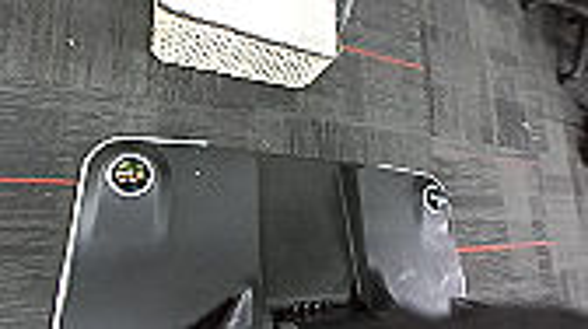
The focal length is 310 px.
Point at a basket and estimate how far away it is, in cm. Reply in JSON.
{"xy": [246, 40], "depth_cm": 64.2}
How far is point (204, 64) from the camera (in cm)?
72.7
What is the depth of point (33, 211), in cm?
56.8
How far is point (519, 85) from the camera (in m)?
1.36
